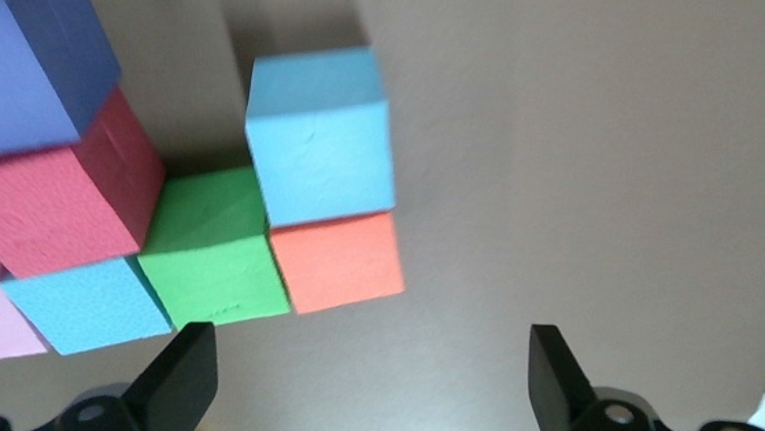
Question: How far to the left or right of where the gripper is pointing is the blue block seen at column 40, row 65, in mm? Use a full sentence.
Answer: The lateral offset of the blue block seen at column 40, row 65 from the gripper fingertips is 124 mm to the left.

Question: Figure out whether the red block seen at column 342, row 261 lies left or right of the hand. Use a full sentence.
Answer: Compared with the jaws, the red block seen at column 342, row 261 is off to the left.

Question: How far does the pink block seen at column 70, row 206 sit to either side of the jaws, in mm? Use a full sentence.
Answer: The side-to-side move that centers the gripper on the pink block seen at column 70, row 206 is 133 mm to the left.

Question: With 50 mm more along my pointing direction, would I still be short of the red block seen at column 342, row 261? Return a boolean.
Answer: true

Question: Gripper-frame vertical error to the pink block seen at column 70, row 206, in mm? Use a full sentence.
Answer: On the wrist cam picture, the pink block seen at column 70, row 206 is away from where the fingers aim, vertically, by 34 mm up.

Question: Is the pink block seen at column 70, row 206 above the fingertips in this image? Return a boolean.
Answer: True.

